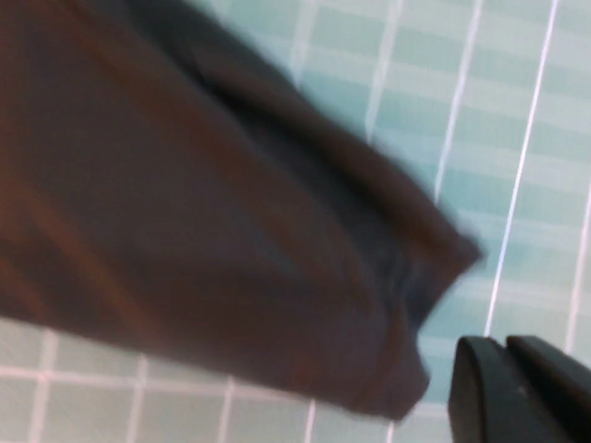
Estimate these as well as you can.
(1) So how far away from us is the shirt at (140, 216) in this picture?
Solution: Roughly 264 millimetres.
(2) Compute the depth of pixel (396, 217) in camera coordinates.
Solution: Roughly 286 millimetres.
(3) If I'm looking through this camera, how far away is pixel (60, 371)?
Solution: Roughly 270 millimetres.
